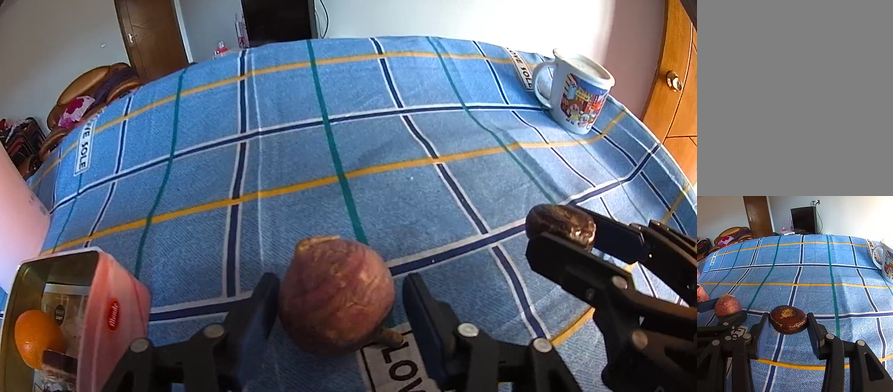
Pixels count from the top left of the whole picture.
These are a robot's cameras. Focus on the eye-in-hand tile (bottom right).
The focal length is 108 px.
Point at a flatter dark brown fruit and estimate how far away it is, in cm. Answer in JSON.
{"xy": [788, 319], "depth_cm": 10.4}
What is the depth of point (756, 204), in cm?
305.5
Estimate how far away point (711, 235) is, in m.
2.949
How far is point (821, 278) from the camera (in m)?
0.227
